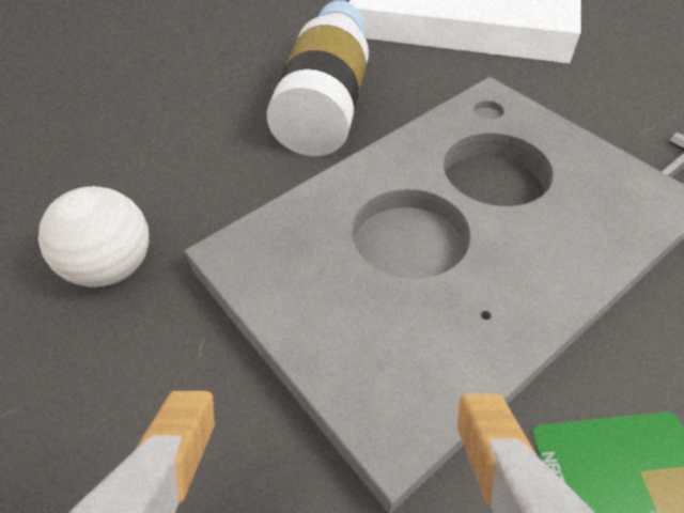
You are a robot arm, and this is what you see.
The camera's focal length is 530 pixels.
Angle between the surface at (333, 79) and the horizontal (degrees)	34
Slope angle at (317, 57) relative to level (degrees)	3
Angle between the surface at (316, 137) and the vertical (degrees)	0
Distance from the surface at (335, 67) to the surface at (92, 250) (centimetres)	14.7
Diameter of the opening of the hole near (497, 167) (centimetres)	5.2
